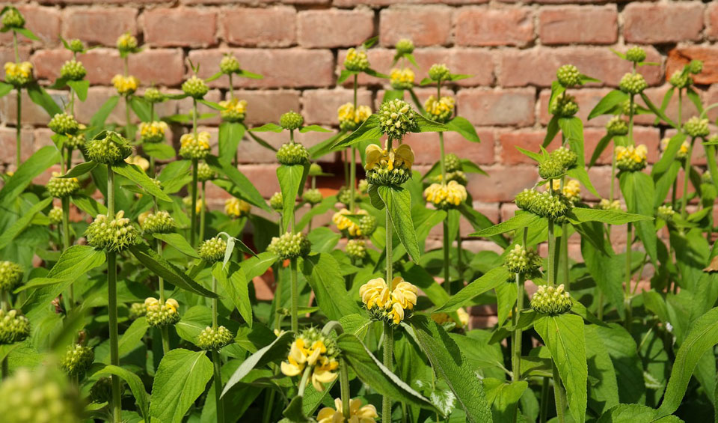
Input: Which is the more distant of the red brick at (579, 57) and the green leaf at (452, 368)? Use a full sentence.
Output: Looking at the red brick at (579, 57) and the green leaf at (452, 368), the one further back is the red brick.
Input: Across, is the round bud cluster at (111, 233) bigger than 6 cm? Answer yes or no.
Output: no
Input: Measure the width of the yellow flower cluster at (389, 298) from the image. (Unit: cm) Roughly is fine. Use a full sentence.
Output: The yellow flower cluster at (389, 298) measures 5 cm across.
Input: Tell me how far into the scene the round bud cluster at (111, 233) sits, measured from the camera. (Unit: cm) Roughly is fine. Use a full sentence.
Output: The estimated depth of the round bud cluster at (111, 233) from the camera is 83 cm.
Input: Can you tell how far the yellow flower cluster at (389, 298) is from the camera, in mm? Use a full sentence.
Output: The distance from the camera to the yellow flower cluster at (389, 298) is 821 mm.
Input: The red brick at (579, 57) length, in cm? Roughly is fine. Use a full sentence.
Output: The real-world length of the red brick at (579, 57) comes to approximately 26 cm.
